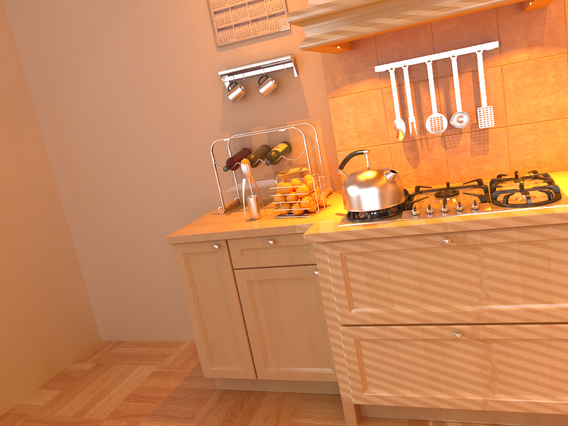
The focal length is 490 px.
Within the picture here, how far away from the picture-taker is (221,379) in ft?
8.36

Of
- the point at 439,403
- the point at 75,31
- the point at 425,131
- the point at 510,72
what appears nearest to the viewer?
the point at 439,403

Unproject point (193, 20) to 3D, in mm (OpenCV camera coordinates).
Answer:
(-479, -1024, 2614)

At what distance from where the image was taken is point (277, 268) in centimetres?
216

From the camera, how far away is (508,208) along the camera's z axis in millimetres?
1681

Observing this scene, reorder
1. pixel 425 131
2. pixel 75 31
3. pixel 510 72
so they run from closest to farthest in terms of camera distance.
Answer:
pixel 510 72
pixel 425 131
pixel 75 31

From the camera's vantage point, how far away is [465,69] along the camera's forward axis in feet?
6.90

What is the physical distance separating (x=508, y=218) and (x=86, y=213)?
2582 mm

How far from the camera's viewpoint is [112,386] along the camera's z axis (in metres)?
2.81

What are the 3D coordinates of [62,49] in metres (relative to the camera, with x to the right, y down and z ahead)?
(-1.32, -0.98, 2.94)

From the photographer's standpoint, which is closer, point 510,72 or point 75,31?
point 510,72

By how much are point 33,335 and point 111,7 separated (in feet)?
6.48

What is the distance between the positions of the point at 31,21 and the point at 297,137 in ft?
5.89

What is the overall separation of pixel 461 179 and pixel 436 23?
2.25 ft

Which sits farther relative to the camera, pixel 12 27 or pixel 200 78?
pixel 12 27

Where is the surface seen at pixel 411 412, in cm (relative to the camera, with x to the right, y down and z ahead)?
(53, 83, 205)

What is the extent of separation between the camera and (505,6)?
1.99m

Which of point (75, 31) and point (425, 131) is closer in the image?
point (425, 131)

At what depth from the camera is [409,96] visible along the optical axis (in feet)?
7.11

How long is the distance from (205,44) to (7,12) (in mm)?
1362

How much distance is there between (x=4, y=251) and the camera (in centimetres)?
284

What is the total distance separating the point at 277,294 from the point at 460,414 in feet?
2.93

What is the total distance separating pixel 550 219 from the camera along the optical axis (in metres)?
1.57
